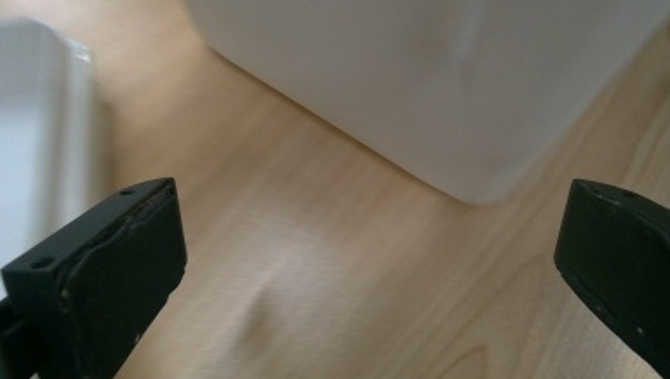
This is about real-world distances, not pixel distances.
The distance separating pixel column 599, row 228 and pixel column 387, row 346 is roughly 8 centimetres.
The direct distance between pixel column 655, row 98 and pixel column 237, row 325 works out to 20 centimetres.
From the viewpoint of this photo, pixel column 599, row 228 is 7 centimetres away.
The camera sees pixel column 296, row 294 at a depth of 13 centimetres.
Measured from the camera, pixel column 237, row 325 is 13 centimetres away.
